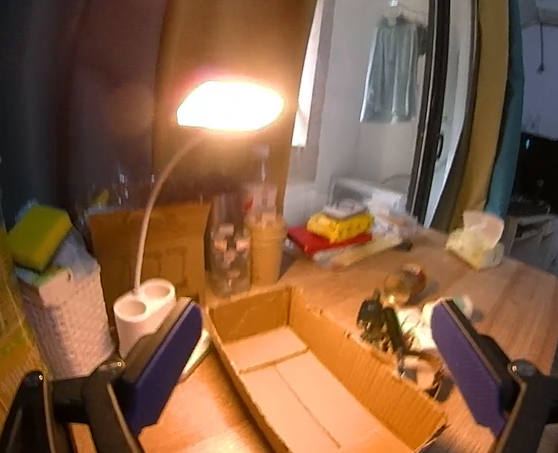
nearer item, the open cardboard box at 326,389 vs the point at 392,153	The open cardboard box at 326,389
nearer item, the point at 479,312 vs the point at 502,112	The point at 479,312
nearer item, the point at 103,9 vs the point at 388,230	The point at 103,9
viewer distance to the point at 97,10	288 mm
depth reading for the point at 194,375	323 mm
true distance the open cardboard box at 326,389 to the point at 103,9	558 mm
